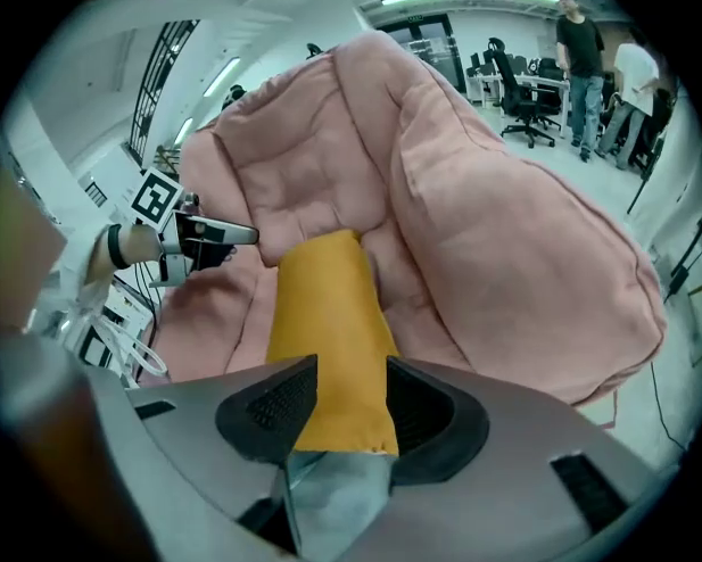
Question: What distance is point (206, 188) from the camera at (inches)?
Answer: Depth: 12.9 inches.

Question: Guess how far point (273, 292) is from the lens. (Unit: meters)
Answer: It's 0.380 meters away.

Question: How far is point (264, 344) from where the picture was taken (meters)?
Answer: 0.294 meters or so.

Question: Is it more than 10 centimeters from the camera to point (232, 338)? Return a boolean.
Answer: true

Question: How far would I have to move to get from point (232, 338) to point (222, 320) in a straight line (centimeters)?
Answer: It comes to 4.0 centimeters.

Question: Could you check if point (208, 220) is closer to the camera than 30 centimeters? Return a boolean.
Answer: true

